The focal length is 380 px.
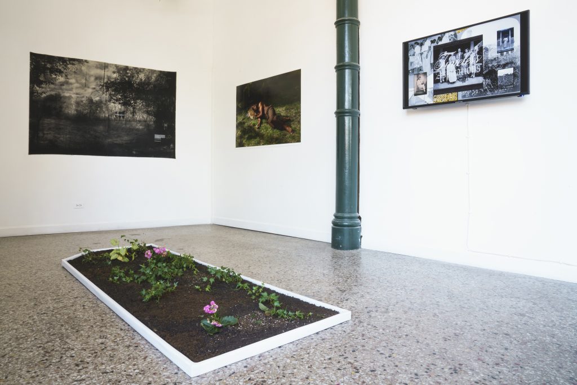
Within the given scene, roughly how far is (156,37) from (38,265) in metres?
4.03

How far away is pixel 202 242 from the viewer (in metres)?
4.44

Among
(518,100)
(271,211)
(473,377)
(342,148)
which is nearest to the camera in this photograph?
(473,377)

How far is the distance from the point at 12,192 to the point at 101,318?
394 cm

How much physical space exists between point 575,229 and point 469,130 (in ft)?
3.63

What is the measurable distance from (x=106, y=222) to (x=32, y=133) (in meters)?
1.50

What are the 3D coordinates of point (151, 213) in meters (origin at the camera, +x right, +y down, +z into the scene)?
(-2.12, 0.33, 5.86)

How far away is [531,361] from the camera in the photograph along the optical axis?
5.07ft

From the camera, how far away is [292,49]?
4.95m

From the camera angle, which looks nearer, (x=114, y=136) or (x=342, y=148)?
(x=342, y=148)

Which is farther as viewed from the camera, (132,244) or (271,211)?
(271,211)

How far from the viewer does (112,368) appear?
4.73ft

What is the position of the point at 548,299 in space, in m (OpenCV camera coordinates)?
(1.63, 0.67, 2.36)

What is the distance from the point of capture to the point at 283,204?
5082 mm

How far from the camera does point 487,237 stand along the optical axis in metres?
3.23

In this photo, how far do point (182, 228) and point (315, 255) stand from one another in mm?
2785

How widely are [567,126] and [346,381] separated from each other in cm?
265

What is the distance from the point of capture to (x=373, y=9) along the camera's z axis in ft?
13.3

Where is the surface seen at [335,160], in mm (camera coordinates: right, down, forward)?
(542, -370, 4355)

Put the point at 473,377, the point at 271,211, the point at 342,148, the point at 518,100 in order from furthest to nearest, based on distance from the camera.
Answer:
1. the point at 271,211
2. the point at 342,148
3. the point at 518,100
4. the point at 473,377

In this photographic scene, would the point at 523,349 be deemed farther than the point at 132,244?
No

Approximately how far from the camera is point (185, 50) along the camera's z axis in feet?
20.1

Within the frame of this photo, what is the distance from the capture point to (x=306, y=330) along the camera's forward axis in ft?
5.79
